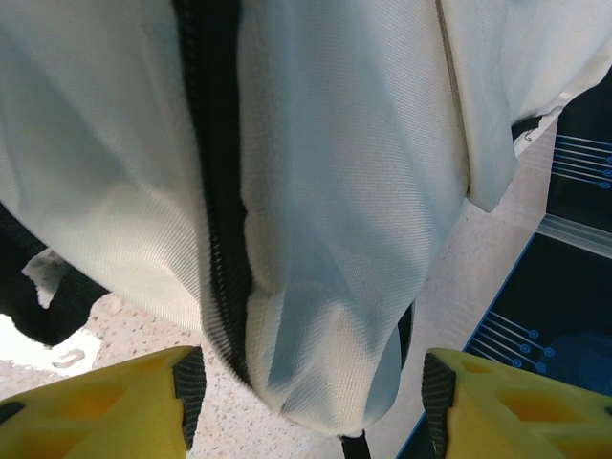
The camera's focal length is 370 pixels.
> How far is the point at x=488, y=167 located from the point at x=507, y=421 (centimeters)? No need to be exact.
~19 centimetres
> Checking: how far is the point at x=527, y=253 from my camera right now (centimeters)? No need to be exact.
~88 centimetres
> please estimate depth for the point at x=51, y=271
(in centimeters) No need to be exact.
~16 centimetres
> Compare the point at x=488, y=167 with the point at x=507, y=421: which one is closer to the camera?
the point at x=507, y=421
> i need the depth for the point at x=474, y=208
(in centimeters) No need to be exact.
~50 centimetres
